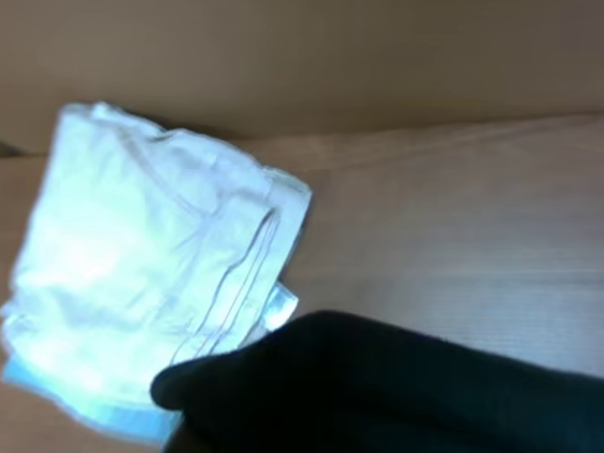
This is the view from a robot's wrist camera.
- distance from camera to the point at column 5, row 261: 22 inches
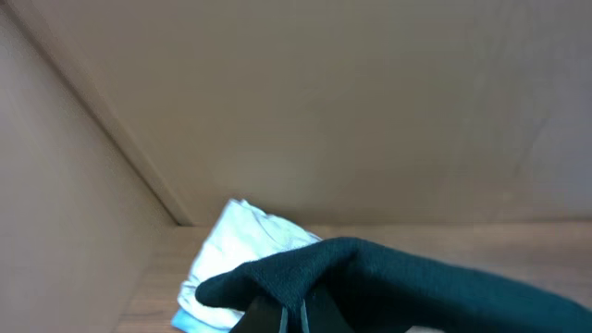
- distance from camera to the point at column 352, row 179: 27 inches
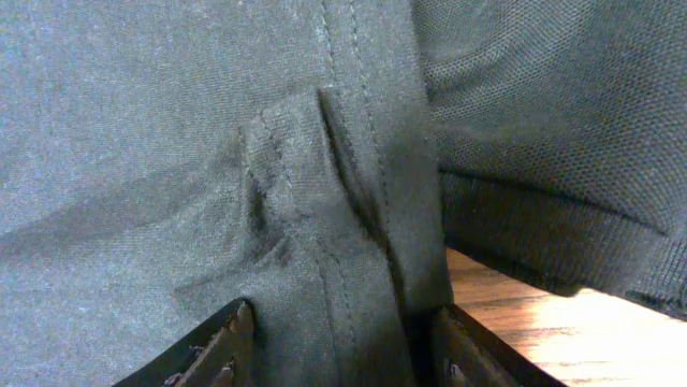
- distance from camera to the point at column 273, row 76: 4 inches
